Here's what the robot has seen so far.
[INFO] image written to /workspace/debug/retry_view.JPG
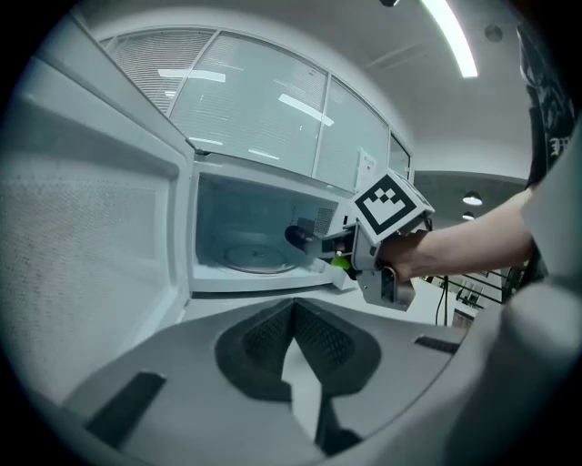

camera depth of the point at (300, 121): 86.8cm
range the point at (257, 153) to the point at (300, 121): 43.6cm
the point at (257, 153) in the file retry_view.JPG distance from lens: 80.6cm
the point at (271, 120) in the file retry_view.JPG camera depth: 78.4cm
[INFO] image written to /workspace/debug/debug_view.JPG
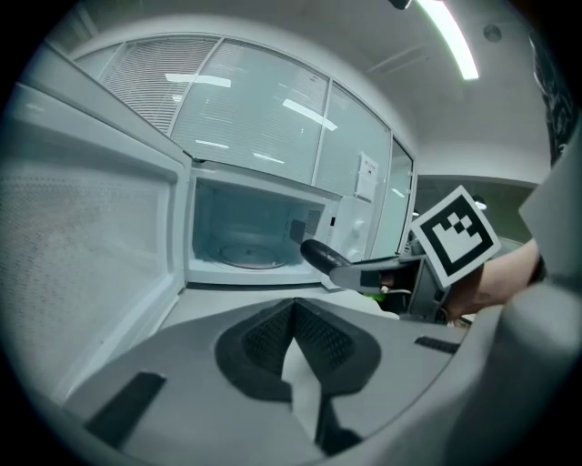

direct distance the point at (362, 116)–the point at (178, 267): 188.5cm
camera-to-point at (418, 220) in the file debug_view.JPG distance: 9.8cm
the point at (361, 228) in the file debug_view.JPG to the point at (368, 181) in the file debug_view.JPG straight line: 130.8cm
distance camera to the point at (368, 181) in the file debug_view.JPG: 131.5cm
